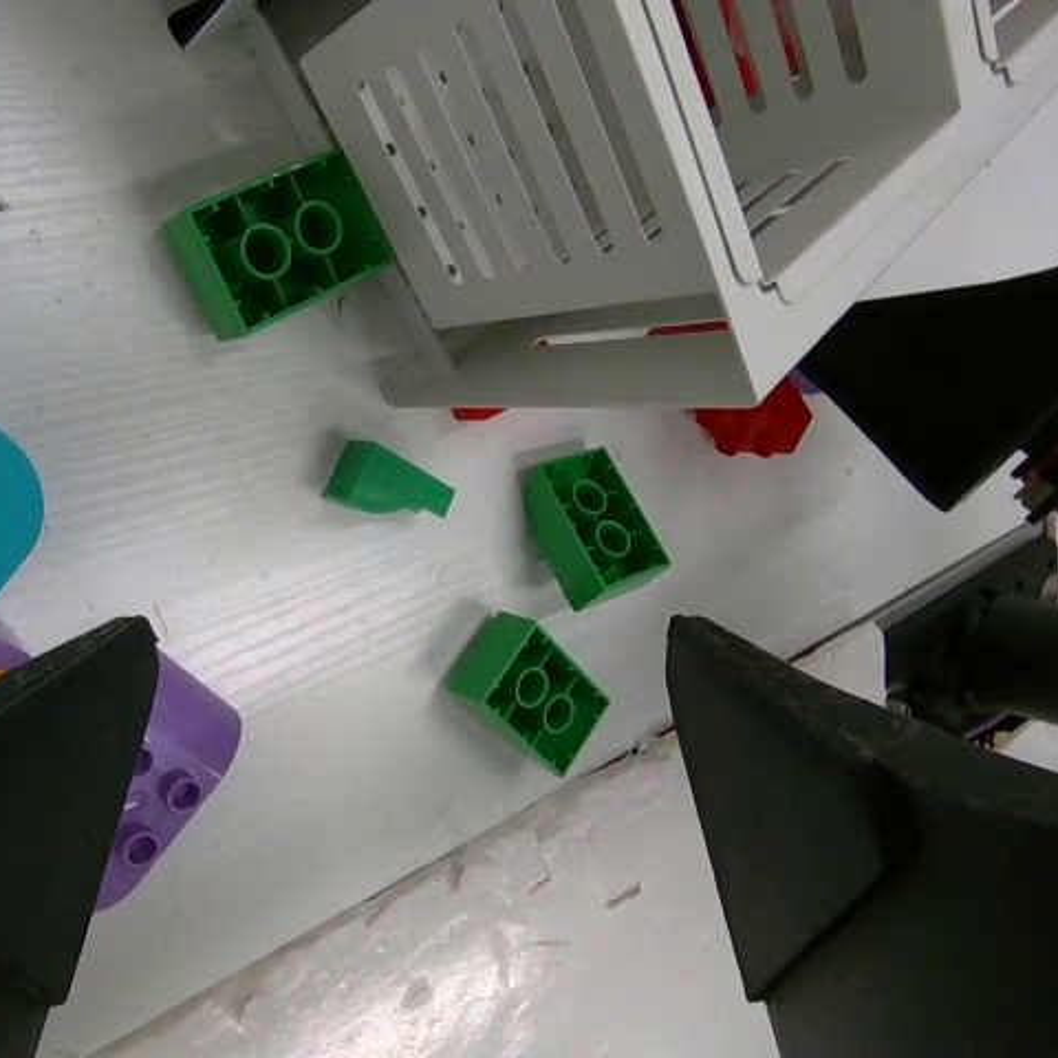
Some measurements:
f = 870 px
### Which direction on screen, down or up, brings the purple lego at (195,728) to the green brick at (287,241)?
up

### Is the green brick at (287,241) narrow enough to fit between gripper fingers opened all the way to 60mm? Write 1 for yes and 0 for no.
1

